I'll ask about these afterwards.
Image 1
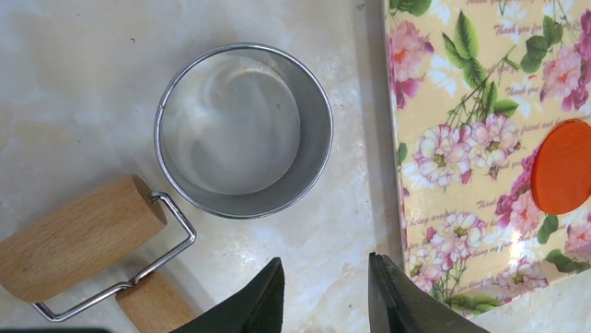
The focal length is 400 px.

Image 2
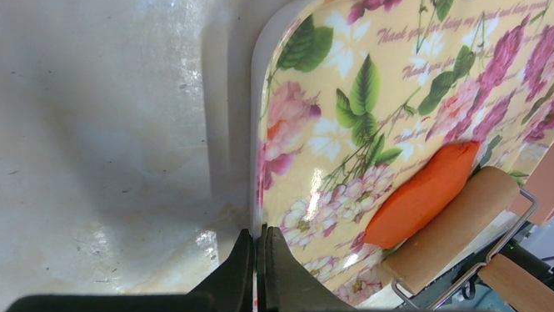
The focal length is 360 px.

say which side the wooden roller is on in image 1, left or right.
Left.
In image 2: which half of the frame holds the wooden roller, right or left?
Right.
